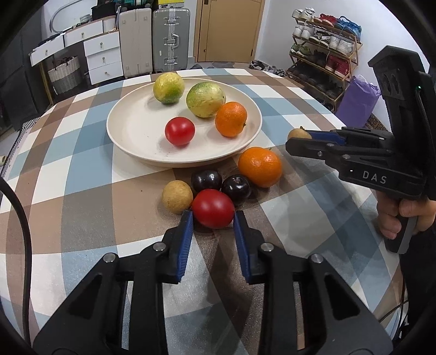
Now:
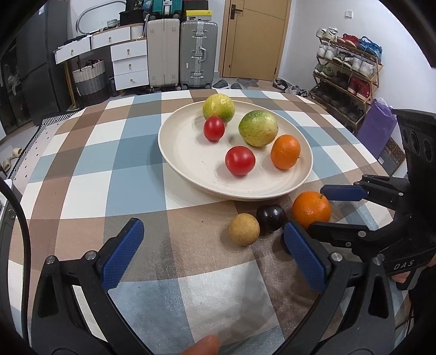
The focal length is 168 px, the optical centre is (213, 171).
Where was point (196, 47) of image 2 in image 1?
[168, 34]
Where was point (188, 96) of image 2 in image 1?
[149, 80]
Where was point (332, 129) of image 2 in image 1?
[298, 100]
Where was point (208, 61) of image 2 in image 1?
[182, 47]
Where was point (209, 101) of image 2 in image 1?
[158, 80]
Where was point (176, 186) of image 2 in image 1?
[122, 161]
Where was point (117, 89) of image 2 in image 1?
[92, 83]
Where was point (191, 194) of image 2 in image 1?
[134, 166]
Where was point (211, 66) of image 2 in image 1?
[184, 52]
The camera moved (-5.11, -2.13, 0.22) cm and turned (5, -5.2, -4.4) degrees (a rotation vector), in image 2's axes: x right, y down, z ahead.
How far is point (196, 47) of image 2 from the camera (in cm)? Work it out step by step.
Match in image 1: (168, 34)
Lens distortion: too large to triangulate
Estimated depth ≈ 131.0 cm
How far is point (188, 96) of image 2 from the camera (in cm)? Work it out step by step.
Match in image 1: (149, 80)
Lens distortion: too large to triangulate
Estimated depth ≈ 37.6 cm
